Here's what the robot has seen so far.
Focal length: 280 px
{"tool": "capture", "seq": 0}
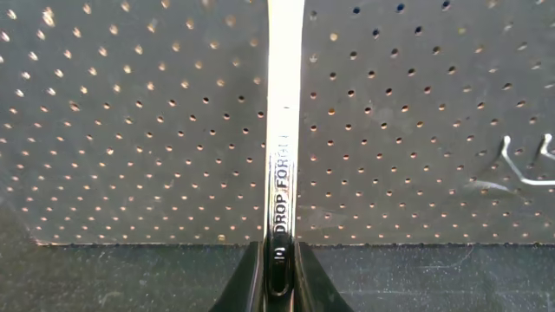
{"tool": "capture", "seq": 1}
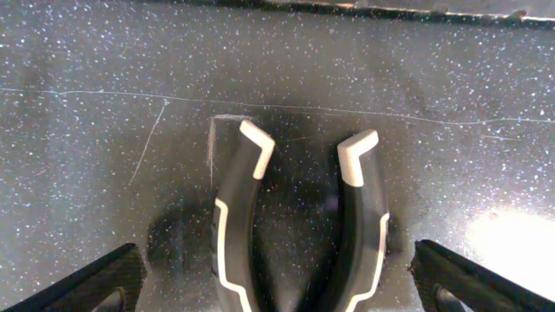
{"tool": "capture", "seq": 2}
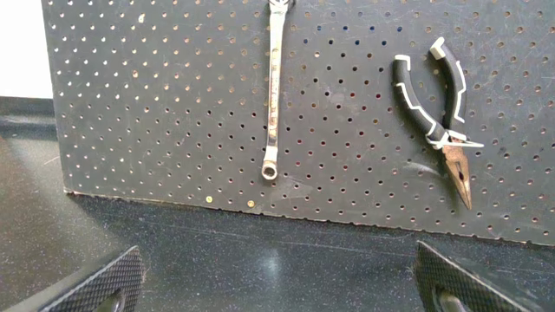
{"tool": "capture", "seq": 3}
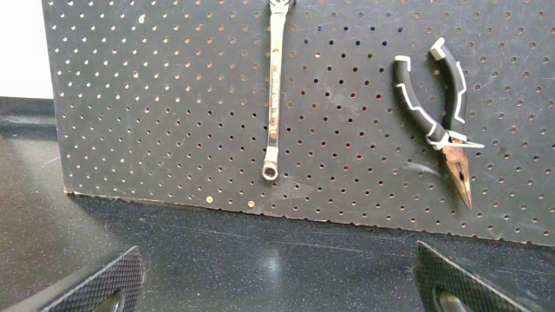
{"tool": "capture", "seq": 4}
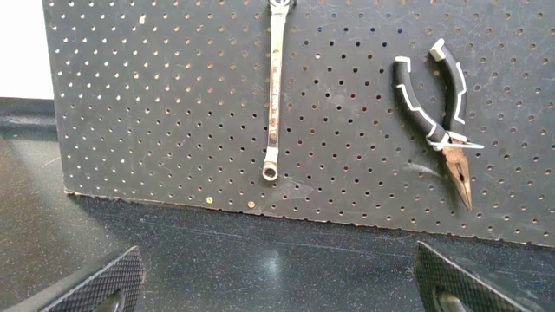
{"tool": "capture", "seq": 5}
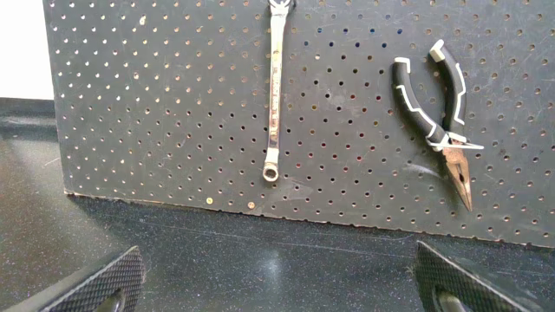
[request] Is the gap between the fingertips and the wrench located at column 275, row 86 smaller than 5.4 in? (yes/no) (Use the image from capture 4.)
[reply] no
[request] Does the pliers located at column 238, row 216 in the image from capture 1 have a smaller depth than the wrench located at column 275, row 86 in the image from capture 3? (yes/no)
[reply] yes
